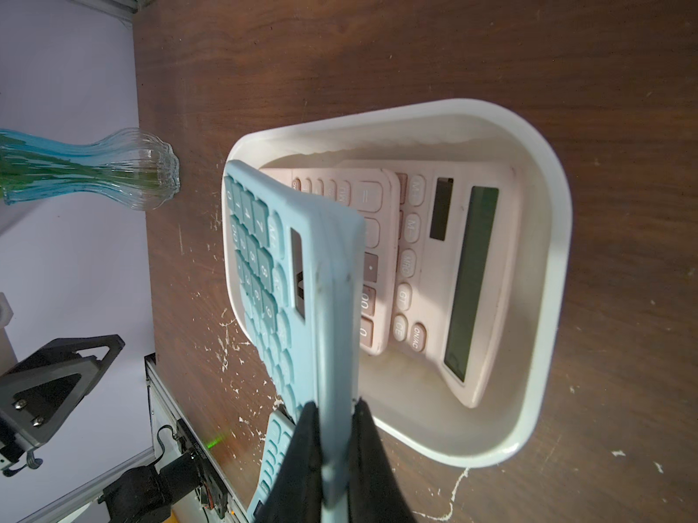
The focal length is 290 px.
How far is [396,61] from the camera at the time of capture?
0.203 meters

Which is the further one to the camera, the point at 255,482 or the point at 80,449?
the point at 80,449

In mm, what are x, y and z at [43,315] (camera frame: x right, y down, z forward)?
(-605, 99, 545)

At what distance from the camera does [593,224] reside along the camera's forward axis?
0.155 metres

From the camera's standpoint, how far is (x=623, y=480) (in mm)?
167

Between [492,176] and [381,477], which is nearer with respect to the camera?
[381,477]

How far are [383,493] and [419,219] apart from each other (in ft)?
0.459

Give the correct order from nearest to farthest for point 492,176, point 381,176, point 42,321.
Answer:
point 492,176 → point 381,176 → point 42,321

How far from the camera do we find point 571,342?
0.556ft

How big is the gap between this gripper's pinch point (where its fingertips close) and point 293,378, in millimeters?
37

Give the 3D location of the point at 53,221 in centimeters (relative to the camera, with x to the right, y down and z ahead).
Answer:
(-55.8, -7.0, 51.7)

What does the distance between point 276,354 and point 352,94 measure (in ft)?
0.623

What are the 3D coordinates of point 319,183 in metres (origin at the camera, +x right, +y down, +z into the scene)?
(-0.022, -0.055, 0.218)

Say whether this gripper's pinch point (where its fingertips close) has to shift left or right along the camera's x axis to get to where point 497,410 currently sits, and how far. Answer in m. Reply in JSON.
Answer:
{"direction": "right", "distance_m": 0.077}

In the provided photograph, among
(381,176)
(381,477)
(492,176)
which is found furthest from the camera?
(381,176)

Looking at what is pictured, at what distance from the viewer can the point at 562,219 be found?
10.9cm

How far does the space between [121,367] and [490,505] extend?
2.650 feet

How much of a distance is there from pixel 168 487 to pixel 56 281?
42.5 centimetres

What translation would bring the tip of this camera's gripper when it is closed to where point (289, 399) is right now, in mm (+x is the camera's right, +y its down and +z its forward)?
(-22, 11, 40)

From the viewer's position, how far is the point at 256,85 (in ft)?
0.974

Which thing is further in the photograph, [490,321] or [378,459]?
[490,321]

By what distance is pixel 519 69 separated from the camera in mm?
163

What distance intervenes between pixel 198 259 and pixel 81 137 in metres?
0.338

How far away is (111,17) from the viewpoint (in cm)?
49.0

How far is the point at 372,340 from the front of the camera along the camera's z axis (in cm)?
20.0

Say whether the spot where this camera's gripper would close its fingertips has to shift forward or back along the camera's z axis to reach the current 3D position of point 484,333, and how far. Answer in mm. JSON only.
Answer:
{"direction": "forward", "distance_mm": 56}

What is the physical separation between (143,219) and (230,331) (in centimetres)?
39.8
